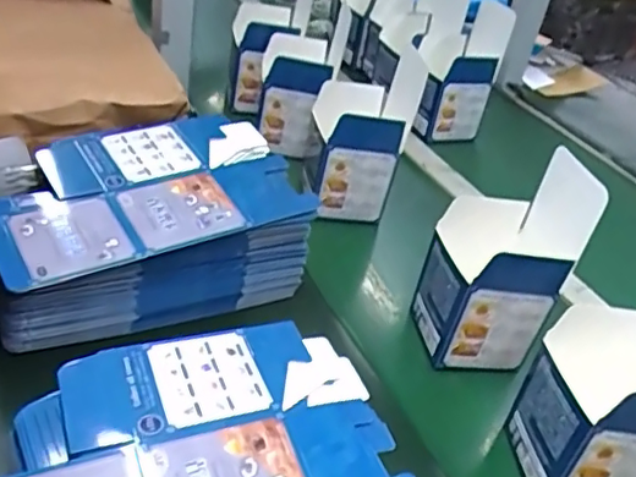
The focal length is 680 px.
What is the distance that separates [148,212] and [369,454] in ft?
0.836

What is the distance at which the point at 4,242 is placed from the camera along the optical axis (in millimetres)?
480

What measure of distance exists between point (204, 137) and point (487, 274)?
0.906 feet

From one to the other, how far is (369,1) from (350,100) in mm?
351

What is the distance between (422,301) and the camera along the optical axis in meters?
0.607

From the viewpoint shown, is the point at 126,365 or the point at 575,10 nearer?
the point at 126,365

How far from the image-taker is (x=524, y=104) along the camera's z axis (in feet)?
3.439

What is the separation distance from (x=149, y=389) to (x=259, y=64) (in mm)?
516

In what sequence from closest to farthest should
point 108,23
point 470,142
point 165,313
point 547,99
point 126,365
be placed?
1. point 126,365
2. point 165,313
3. point 108,23
4. point 470,142
5. point 547,99

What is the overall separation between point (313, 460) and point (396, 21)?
71.9 cm

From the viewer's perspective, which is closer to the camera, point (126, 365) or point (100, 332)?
point (126, 365)

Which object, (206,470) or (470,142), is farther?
(470,142)

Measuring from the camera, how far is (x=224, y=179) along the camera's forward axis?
0.586 metres

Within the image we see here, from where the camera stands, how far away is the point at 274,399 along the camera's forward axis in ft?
1.429

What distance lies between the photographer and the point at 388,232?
3.072 feet

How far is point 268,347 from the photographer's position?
480 mm

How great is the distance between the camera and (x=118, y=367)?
439 millimetres

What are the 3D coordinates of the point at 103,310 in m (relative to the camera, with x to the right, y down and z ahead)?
(-0.165, 0.055, 0.523)

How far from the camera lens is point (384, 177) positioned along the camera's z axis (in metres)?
0.707

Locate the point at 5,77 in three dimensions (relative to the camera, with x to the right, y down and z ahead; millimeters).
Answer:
(-293, -151, 637)

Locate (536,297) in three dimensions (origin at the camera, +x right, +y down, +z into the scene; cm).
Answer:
(17.3, 4.7, 54.2)

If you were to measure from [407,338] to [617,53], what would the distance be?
7.092 feet

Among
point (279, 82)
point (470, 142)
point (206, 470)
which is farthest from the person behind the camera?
point (470, 142)
